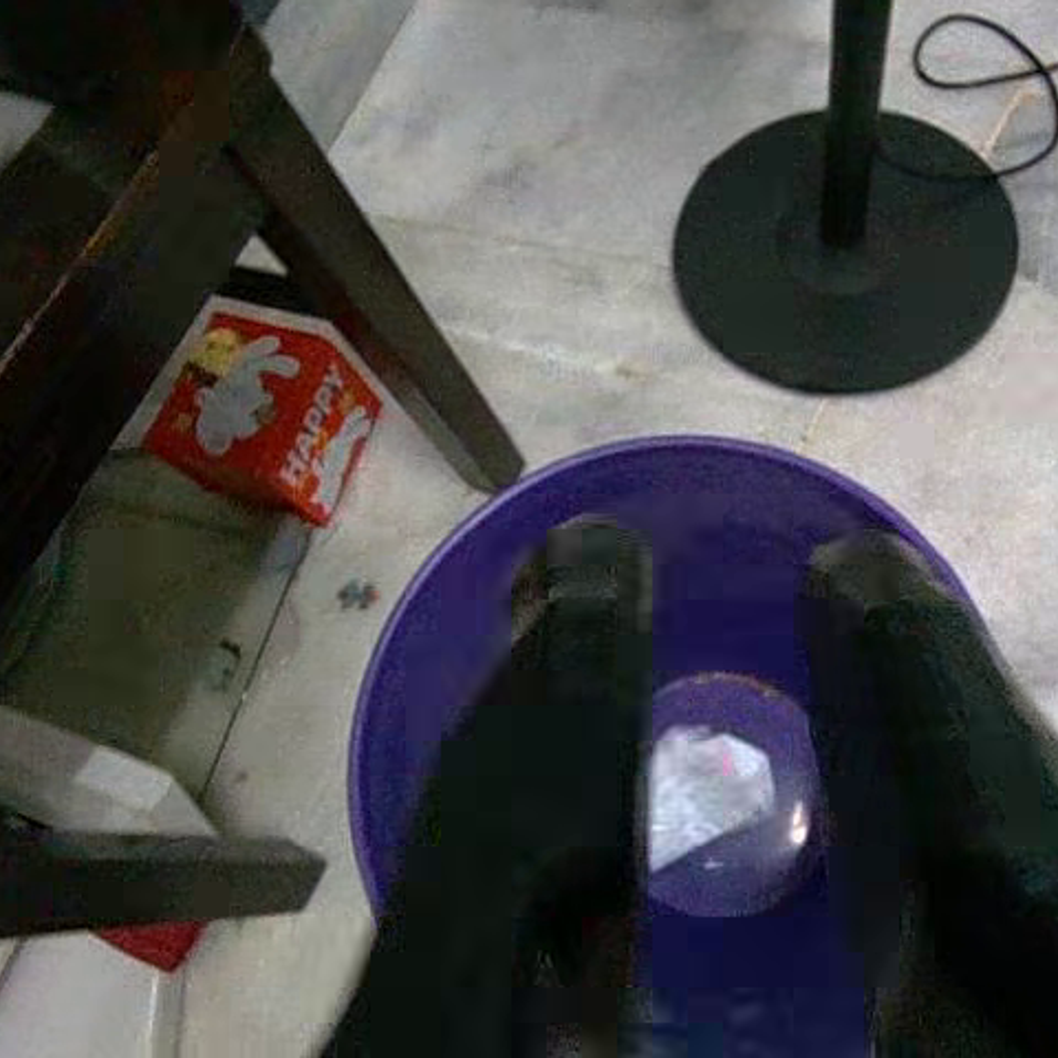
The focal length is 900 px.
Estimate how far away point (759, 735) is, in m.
0.63
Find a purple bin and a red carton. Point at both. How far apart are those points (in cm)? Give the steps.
Purple bin: at (724, 924), depth ≈ 57.6 cm
Red carton: at (267, 417), depth ≈ 68.3 cm
Offset in the image plane ≈ 47.8 cm
Depth offset = 68.3 - 57.6 = 10.7 cm
Total distance = √(offset in the image plane² + depth offset²) = √(47.8² + 10.7²) = 49.0 cm
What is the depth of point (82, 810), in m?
0.54
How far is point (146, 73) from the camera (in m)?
0.34
